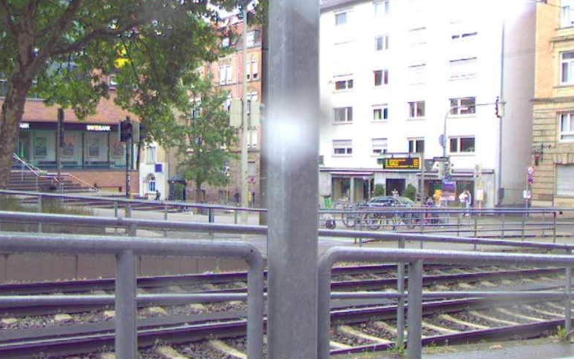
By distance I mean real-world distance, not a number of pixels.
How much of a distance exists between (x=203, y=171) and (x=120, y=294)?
1651 inches

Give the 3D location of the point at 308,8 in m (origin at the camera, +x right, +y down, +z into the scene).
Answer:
(0.06, -0.49, 2.24)

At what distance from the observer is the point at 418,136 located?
211ft

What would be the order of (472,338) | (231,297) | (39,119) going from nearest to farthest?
(472,338) → (231,297) → (39,119)

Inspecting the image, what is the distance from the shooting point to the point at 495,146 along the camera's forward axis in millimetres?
56391

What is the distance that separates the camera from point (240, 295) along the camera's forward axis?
33.4ft

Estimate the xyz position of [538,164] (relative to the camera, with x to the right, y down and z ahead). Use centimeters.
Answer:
(1679, -93, 5328)

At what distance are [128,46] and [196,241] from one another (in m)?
23.0

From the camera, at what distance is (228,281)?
38.3 ft

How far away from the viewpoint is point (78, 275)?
404 inches

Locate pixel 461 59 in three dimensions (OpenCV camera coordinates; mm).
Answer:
(12739, -8604, 57746)

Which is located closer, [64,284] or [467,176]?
[64,284]

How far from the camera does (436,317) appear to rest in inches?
395

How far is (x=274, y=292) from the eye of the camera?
10.9 m

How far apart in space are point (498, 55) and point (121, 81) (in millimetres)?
37084

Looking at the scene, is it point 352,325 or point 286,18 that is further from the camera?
point 352,325

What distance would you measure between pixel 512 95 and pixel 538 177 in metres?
7.38

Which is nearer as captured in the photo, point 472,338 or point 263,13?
point 263,13

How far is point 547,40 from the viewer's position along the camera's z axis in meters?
52.6

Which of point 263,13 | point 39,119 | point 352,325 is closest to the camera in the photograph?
point 263,13

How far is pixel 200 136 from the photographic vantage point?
49.1m

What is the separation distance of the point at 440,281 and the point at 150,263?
498cm

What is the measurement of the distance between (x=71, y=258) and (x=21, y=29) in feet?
30.3
